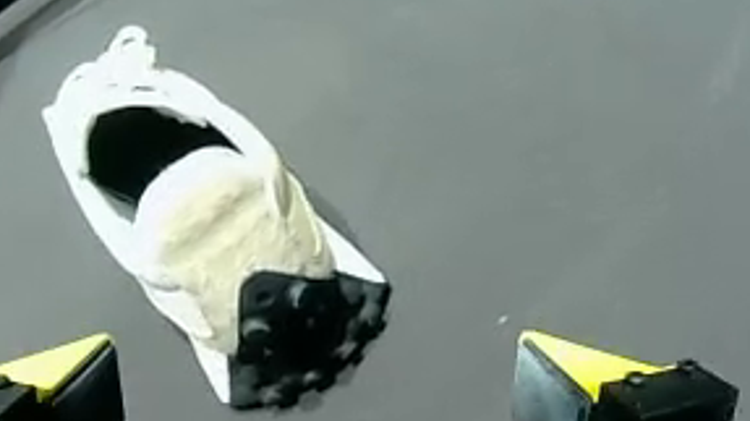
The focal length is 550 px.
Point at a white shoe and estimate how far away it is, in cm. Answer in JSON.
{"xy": [192, 200], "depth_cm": 17.0}
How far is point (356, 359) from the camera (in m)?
0.23
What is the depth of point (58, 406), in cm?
8.6
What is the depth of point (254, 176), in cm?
18.4
